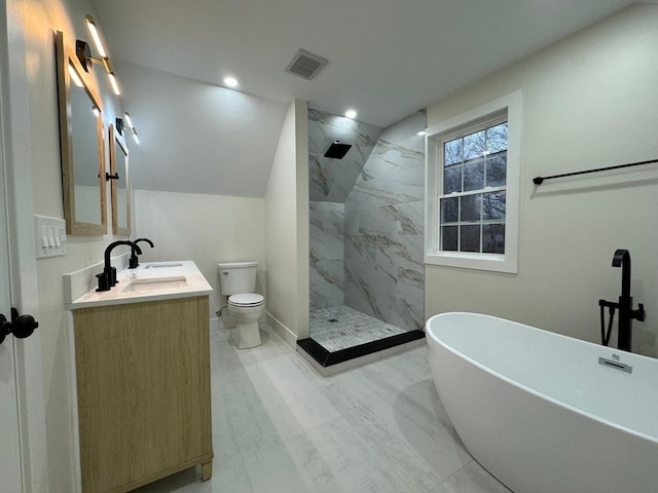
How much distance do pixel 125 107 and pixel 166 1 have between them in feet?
3.81

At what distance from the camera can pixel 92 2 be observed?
1.42 m

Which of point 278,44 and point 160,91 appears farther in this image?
point 160,91

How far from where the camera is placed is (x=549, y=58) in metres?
1.78

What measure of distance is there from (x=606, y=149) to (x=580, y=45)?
0.72 metres

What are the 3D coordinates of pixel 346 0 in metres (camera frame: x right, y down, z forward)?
(0.10, -1.40, 1.42)

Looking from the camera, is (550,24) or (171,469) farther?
(550,24)

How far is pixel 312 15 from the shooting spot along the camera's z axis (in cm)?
152

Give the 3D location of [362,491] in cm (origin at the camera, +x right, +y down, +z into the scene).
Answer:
(16, 114, 116)

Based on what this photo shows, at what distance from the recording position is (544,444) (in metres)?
0.99

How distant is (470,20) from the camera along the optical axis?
1551 mm

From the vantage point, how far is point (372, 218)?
11.2ft

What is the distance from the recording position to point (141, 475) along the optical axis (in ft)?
3.66

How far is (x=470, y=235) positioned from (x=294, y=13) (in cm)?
225

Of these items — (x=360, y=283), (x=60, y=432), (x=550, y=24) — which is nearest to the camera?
(x=60, y=432)

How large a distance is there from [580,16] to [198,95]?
283 centimetres

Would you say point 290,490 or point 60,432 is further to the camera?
point 290,490

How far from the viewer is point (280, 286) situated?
2.93 meters

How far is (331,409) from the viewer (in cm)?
171

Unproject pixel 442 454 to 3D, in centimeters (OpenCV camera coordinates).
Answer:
(62, 113, 136)

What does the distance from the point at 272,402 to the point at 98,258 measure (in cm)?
146

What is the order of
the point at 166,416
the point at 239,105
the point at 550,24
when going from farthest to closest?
the point at 239,105
the point at 550,24
the point at 166,416

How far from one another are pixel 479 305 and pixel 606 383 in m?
0.93
